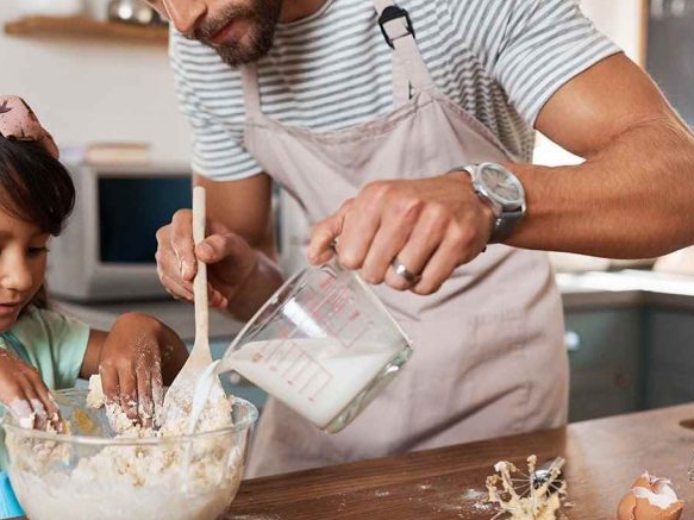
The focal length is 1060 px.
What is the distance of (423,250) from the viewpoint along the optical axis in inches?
36.2

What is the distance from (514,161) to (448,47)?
0.27 m

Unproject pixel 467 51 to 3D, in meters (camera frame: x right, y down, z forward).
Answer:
(0.16, -0.27, 1.40)

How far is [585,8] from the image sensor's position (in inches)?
159

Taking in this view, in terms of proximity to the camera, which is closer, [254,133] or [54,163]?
[54,163]

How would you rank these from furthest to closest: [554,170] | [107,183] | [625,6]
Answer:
[625,6], [107,183], [554,170]

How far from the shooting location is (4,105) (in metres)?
1.34

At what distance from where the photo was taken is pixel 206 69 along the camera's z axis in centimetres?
159

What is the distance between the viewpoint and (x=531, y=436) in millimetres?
1425

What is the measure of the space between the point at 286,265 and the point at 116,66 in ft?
2.26

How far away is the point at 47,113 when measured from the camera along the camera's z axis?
8.53 ft

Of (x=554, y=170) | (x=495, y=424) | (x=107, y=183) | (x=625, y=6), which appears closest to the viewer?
(x=554, y=170)

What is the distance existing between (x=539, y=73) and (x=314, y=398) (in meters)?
0.52

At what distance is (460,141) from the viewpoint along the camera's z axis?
4.88 feet

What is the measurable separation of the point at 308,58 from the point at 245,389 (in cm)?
94

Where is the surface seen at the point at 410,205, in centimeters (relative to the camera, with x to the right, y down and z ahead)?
(5, -5, 91)

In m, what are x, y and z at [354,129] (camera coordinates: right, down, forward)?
(0.01, -0.19, 1.50)

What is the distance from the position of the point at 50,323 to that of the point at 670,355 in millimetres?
2149

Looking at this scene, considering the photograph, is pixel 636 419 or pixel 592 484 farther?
pixel 636 419

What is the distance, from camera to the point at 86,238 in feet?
7.94

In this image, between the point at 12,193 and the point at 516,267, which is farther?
the point at 516,267

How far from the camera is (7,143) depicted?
4.25 feet

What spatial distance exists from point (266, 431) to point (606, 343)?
1666mm
